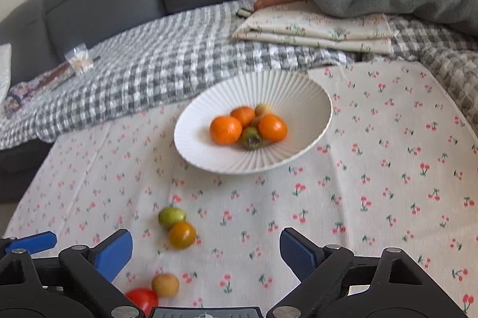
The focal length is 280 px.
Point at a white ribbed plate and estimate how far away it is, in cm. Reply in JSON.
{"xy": [302, 96], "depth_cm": 36.9}
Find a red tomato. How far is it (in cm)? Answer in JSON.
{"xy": [142, 299], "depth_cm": 24.9}
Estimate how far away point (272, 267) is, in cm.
25.0
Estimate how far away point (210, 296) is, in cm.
25.2
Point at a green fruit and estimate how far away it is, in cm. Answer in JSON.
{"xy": [171, 217], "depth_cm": 31.5}
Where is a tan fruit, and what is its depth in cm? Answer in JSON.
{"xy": [165, 285], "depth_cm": 25.4}
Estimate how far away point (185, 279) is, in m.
0.275
